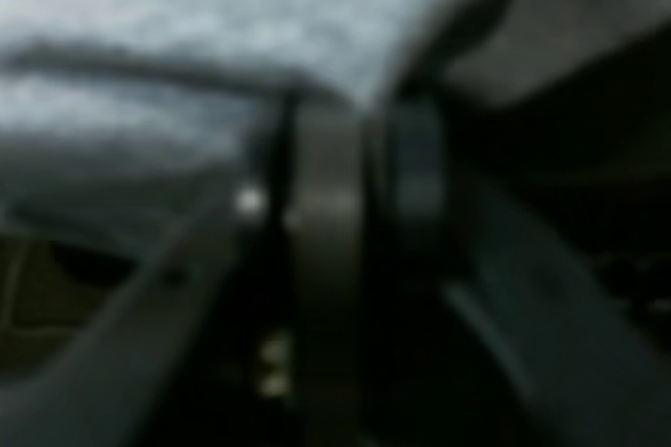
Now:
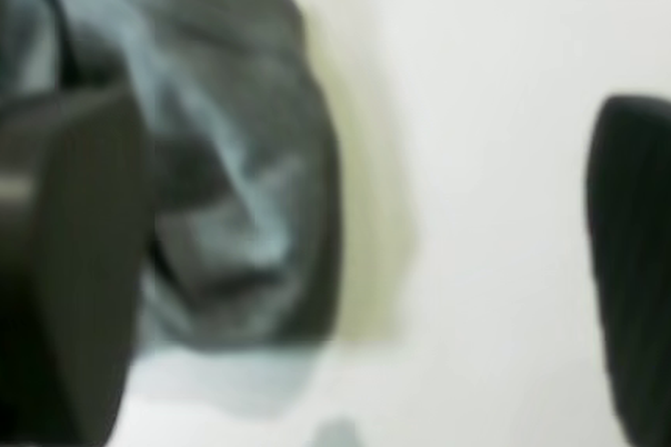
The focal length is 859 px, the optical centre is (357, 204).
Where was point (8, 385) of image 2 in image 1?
on the gripper
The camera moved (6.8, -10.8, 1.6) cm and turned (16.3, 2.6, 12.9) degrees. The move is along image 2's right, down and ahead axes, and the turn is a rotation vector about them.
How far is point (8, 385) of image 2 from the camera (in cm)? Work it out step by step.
Match in image 1: it moves with the camera, so can't triangulate
Depth ≈ 8.6 cm
